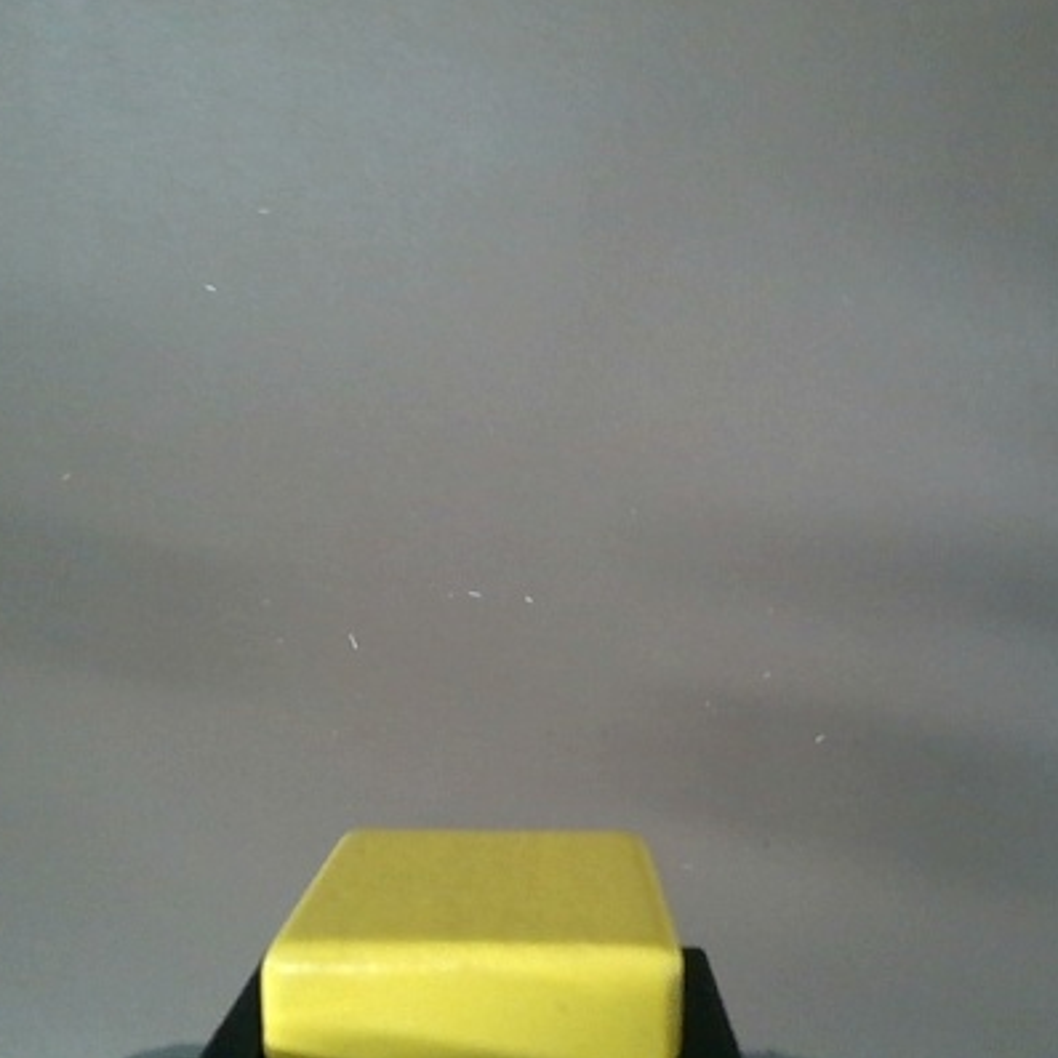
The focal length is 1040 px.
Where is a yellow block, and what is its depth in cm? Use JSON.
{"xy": [470, 990], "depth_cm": 12.8}
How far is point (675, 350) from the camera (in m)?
0.379
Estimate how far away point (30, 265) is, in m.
0.381
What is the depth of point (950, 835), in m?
0.434
